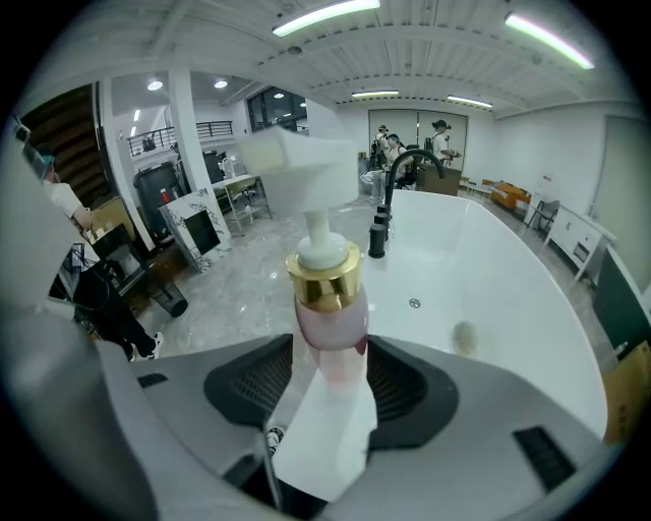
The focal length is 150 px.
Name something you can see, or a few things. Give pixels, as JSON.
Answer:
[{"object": "bottle", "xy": [331, 310]}]

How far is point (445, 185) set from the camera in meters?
1.583

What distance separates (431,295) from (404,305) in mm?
199

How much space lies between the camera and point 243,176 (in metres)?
1.968

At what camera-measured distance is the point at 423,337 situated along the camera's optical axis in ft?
2.068

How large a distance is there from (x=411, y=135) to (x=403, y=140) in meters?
0.362

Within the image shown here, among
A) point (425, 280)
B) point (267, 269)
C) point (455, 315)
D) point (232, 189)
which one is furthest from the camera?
point (232, 189)

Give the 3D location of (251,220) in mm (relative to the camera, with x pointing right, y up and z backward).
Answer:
(-1365, 703, -2527)

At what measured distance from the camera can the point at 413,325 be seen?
0.693 metres

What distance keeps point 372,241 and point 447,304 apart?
2.353 feet

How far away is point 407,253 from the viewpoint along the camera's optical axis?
3.794ft

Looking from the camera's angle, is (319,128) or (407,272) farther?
(319,128)

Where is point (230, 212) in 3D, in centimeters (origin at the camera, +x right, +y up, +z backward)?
(-162.9, 79.2, -224.4)

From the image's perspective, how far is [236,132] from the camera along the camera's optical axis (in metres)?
6.112

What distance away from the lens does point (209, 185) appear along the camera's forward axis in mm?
1621

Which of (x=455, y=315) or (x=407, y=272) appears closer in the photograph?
(x=455, y=315)

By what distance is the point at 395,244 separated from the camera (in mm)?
1254

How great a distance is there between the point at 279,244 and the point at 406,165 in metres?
2.756
